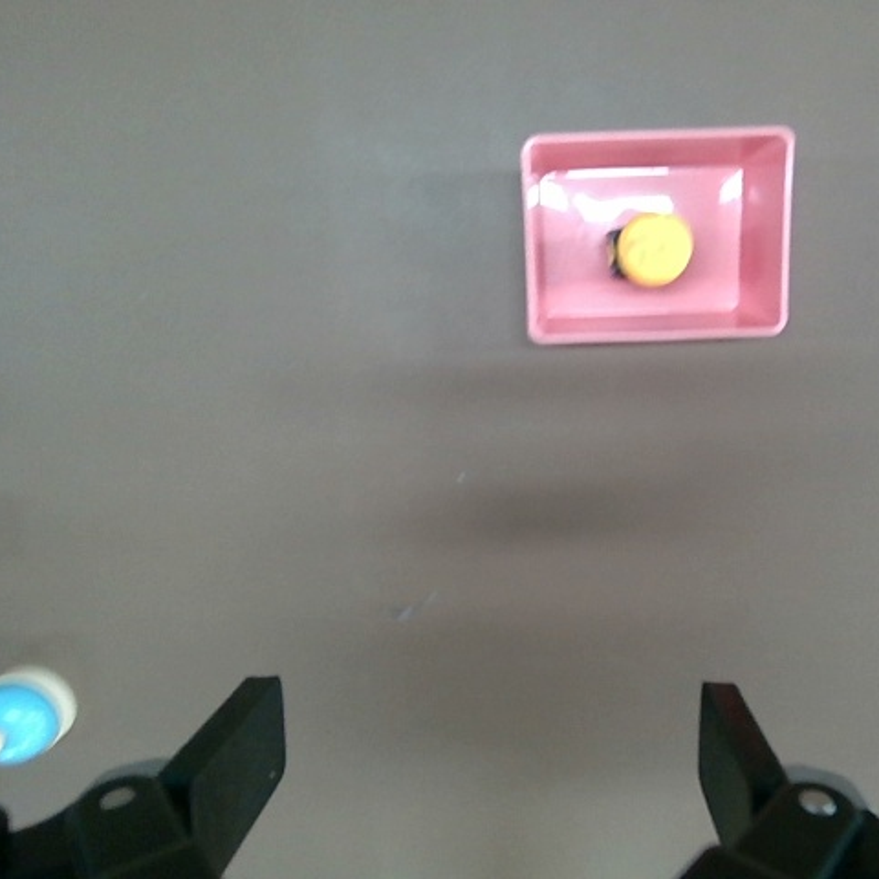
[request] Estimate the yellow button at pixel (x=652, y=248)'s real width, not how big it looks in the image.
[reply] 4.1 cm
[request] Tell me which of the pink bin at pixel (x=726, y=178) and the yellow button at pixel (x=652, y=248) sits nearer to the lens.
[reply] The yellow button
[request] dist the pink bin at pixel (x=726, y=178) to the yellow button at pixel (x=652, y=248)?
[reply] 11.0 cm
